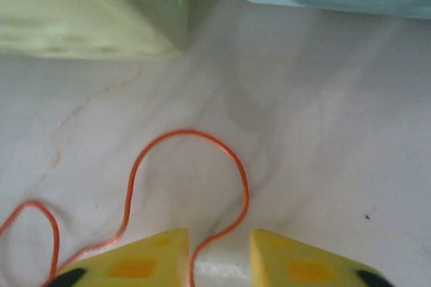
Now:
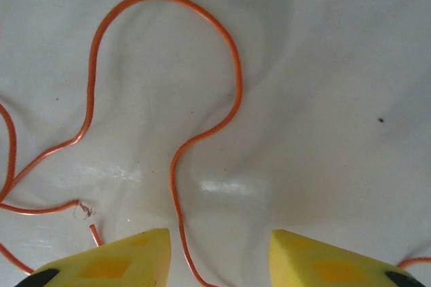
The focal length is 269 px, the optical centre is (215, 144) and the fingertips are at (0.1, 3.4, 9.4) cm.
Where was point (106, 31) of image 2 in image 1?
[146, 154]
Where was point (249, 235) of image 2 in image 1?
out of view
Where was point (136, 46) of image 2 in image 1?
[163, 166]
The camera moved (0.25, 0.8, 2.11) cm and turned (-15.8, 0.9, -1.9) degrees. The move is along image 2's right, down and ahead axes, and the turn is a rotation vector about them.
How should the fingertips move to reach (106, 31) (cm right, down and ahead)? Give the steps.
Same point in image 1: (146, 154)
Lens distortion: small
Corrected for the turn = (146, 154) rotated by (15.8, -0.9, 1.9) degrees = (140, 76)
Shift in y = 76 - 31 = 45 px
Pixels from centre = 76 - 144 = -68 px
Depth = (focal length · move down - pixels from centre · move ahead) / shift = (269 · 0.8 - (-68) · 2.11) / 45 = (215.2 - (-143.48)) / 45 = 358.68 / 45 = 8.0 cm
Right of the camera = (x - centre x) · depth / focal length = (106 - 215) · 8.0 / 269 = -3.2 cm
Down from the camera = (y - centre y) · depth / focal length = (31 - 144) · 8.0 / 269 = -3.4 cm
Offset = (right, down, depth) - fingertips = (-3.2, -3.4, 8.0) - (0.1, 3.4, 9.4) = (-3.3, -6.8, -1.4) cm
Would the fingertips close on that exact spot? no
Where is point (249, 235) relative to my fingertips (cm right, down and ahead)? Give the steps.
Same point in image 1: out of view, so can't triangulate
Depth by eye ≈ 10.2 cm
Right of the camera = (x - centre x) · depth / focal length = (249 - 215) · 10.2 / 269 = 1.3 cm
Down from the camera = (y - centre y) · depth / focal length = (235 - 144) · 10.2 / 269 = 3.5 cm
Offset = (right, down, depth) - fingertips = (1.3, 3.5, 10.2) - (0.1, 3.4, 9.4) = (1.2, 0.1, 0.8) cm
Would the fingertips close on that exact spot? maybe
